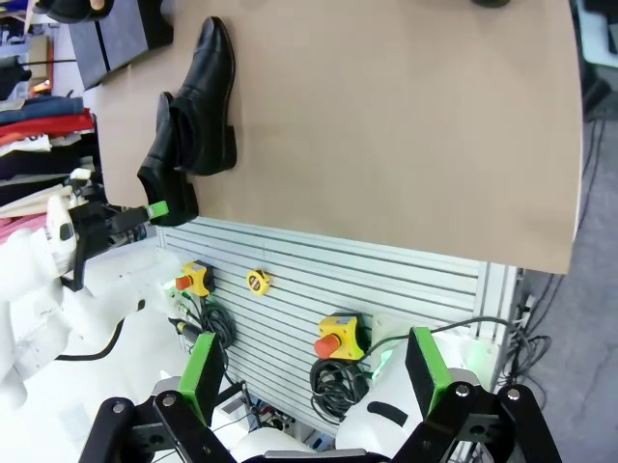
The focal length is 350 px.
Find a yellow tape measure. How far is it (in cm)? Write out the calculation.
Pixel: (258, 282)
Opposite edges: (249, 273), (267, 291)
Size in pixels = sqrt((267 - 249)^2 + (291 - 273)^2) = 25 px
Actual size: about 6.2 cm
Depth = focal length * actual size / size in pixels = 350 * 6.2 / 25 = 86.8 cm
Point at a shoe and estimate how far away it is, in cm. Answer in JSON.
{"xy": [205, 137], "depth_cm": 51.0}
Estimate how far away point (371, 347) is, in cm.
66.2
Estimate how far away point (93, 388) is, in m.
1.71
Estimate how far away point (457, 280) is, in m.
0.54
